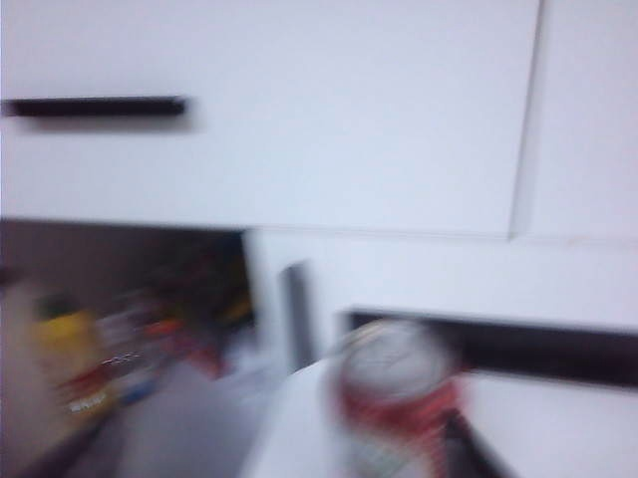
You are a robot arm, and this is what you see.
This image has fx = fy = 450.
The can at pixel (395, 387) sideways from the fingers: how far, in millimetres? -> 38 right
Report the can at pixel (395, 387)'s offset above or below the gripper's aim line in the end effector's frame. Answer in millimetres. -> 78 down
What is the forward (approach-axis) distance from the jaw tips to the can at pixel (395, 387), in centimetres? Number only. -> 7.3
